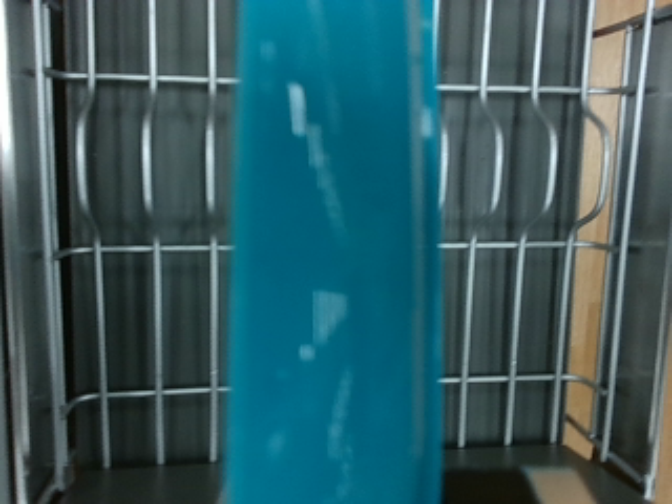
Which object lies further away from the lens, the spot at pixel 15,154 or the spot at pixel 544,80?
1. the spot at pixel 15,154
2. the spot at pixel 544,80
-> 2
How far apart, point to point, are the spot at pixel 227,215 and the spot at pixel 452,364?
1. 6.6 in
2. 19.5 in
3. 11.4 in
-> 1
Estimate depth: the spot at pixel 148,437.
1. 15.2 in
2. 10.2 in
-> 1
